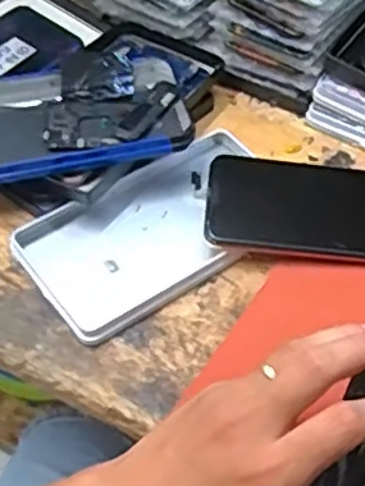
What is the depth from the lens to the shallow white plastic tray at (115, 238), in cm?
51.2
